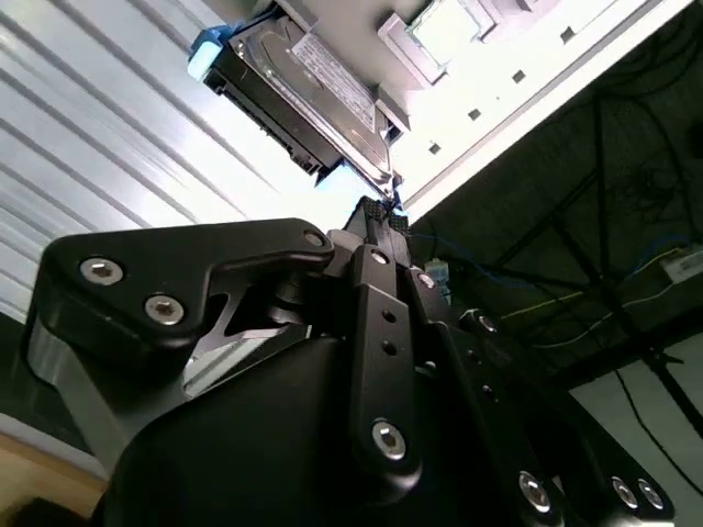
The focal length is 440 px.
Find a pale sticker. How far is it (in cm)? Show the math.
Location: (339, 80)
Opposite edges: (299, 40), (373, 114)
Span in pixels = √((373 − 299)² + (114 − 40)²) = 105 px
Real span ≈ 6.0 cm
Depth = focal length × real span / span in pixels = 440 × 6.0 / 105 = 25.1 cm
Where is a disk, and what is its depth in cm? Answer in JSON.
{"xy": [288, 97], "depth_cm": 18.5}
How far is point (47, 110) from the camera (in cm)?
34.6
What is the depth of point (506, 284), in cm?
137.6
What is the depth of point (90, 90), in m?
0.336
